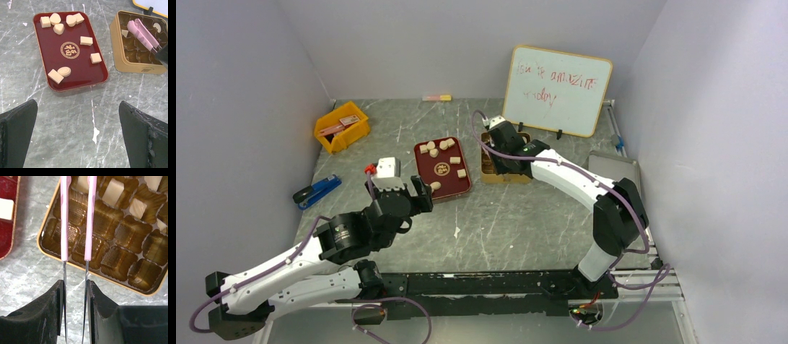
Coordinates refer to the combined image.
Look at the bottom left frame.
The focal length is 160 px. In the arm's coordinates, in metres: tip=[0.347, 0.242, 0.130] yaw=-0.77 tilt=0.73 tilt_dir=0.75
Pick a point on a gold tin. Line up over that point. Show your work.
Gold tin: at (163, 275)
Where the gripper would land: (76, 265)
Offset right in the picture ≈ 0.121 m
Offset up in the picture ≈ -0.009 m
Picture right, in the arm's axes = (cos(yaw), sin(yaw)) = (cos(-0.77), sin(-0.77)) = (0.718, -0.696)
Picture up, in the arm's axes = (-sin(yaw), cos(yaw)) = (0.696, 0.718)
Move = offset right × picture right + offset up × picture up = 0.121 × (0.718, -0.696) + (-0.009) × (0.696, 0.718) = (0.081, -0.091) m
Goal = tip + move = (0.347, 0.242) + (0.081, -0.091) = (0.428, 0.151) m
Distance to move = √(0.081² + (-0.091)²) = 0.122 m
Lined up before moving (within 0.02 m)? 0.122 ≥ 0.02, so no
